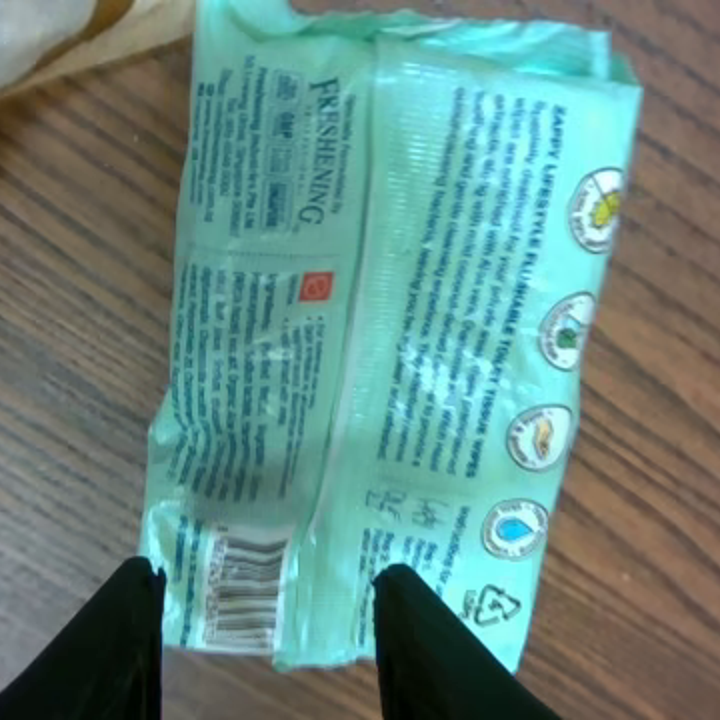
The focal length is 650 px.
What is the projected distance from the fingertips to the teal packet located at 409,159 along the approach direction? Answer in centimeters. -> The teal packet located at 409,159: 2.2 cm.
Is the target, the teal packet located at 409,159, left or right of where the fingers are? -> Hmm, right.
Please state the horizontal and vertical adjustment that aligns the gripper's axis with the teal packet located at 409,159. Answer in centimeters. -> Move 1.7 cm to the right and 5.9 cm up.
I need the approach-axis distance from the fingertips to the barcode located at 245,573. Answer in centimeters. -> I'd say 1.8 cm.
